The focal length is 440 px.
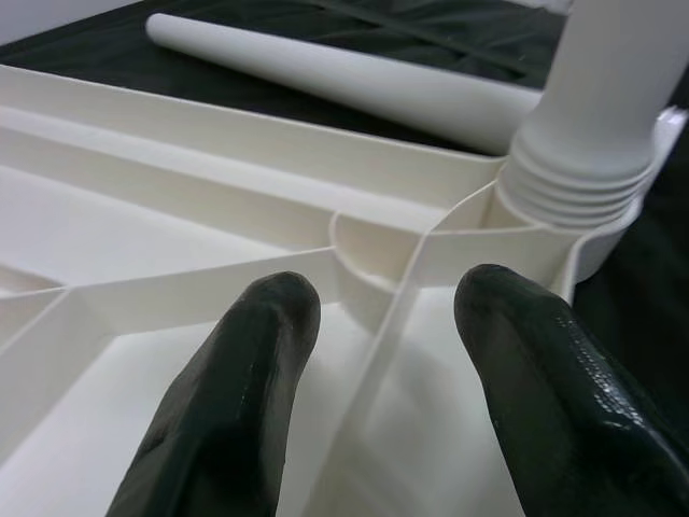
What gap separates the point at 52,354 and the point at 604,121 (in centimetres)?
20.6

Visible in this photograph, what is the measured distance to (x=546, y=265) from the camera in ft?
0.574

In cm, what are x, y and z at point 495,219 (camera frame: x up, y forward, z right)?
(1.6, 18.6, 6.2)

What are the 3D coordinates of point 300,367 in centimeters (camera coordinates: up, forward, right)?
(-2.2, 8.9, -1.0)

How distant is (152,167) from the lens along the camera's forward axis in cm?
21.7

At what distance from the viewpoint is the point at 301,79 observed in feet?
0.948

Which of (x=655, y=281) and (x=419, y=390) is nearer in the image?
(x=419, y=390)

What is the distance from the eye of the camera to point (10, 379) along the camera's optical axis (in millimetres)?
145

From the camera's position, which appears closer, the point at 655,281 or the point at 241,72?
the point at 655,281

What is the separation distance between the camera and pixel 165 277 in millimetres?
169

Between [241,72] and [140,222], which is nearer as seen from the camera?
[140,222]

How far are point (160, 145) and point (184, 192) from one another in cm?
5.5

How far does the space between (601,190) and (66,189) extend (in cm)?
25.7

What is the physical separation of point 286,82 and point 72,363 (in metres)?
0.220

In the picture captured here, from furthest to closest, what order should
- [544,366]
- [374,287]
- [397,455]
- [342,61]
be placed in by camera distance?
[342,61]
[374,287]
[397,455]
[544,366]

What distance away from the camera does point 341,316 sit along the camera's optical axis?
0.558 feet

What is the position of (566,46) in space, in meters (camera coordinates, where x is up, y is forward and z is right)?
(0.068, 0.141, 0.070)

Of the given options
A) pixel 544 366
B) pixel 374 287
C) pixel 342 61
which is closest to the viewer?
pixel 544 366

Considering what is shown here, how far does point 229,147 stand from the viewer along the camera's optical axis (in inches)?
9.38

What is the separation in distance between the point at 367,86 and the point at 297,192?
9.1 centimetres

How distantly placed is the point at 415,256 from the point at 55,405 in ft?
0.445

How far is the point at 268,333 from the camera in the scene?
70mm

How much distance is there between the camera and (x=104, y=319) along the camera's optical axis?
169 millimetres
